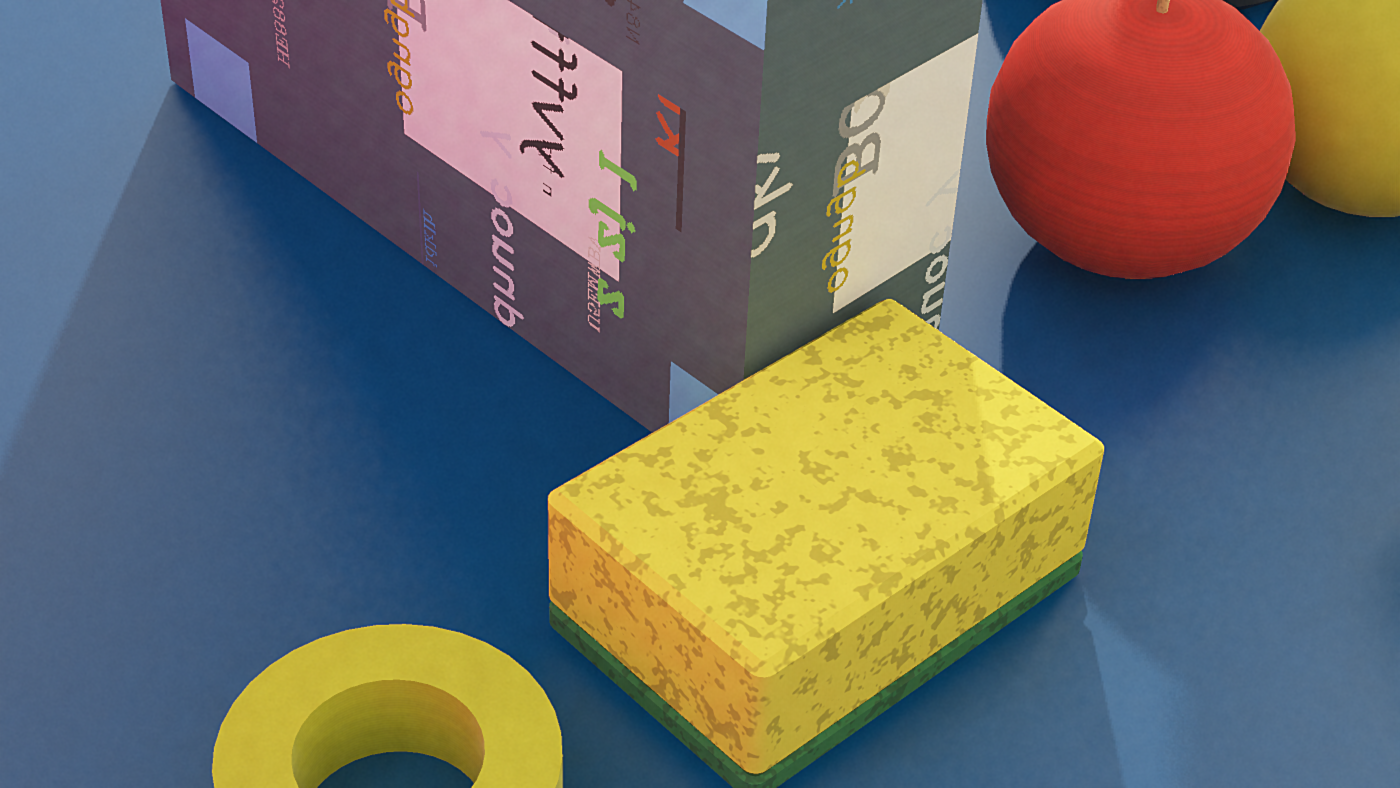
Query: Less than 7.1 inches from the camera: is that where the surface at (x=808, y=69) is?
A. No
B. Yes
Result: A.
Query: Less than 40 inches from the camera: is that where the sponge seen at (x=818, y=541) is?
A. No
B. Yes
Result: B.
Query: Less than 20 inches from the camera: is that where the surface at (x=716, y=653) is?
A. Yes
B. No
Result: A.
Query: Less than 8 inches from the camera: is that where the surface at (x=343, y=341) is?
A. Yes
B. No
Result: B.
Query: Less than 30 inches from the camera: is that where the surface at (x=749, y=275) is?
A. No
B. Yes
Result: B.
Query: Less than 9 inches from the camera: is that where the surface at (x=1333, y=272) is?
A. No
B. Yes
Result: A.
